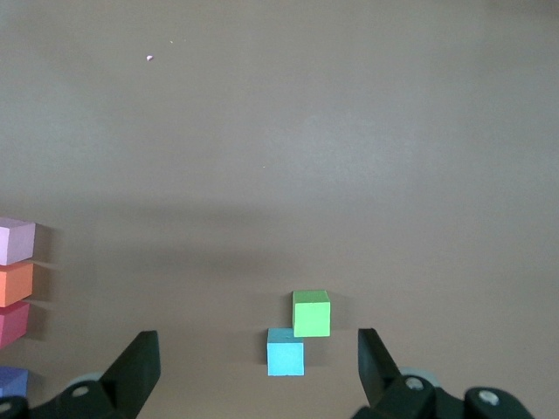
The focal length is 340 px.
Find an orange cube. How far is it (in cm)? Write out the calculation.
Location: (16, 275)
Endpoints: (16, 263), (16, 301)
Apparent size = 301 - 263 = 38 px
True size ≈ 6.6 cm
Distance from the camera = focal length * true size / apparent size = 340 * 6.6 / 38 = 59.1 cm
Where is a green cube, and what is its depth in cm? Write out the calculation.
Location: (311, 305)
Endpoints: (311, 291), (311, 336)
Apparent size = 336 - 291 = 45 px
True size ≈ 7.6 cm
Distance from the camera = focal length * true size / apparent size = 340 * 7.6 / 45 = 57.4 cm
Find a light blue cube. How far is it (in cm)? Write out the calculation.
Location: (286, 348)
Endpoints: (285, 328), (285, 375)
Apparent size = 375 - 328 = 47 px
True size ≈ 7.7 cm
Distance from the camera = focal length * true size / apparent size = 340 * 7.7 / 47 = 55.7 cm
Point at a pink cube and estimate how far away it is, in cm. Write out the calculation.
Location: (16, 233)
Endpoints: (17, 220), (17, 261)
Apparent size = 261 - 220 = 41 px
True size ≈ 7.1 cm
Distance from the camera = focal length * true size / apparent size = 340 * 7.1 / 41 = 58.9 cm
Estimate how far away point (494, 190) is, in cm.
59.5
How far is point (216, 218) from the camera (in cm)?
59.8
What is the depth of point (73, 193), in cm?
59.3
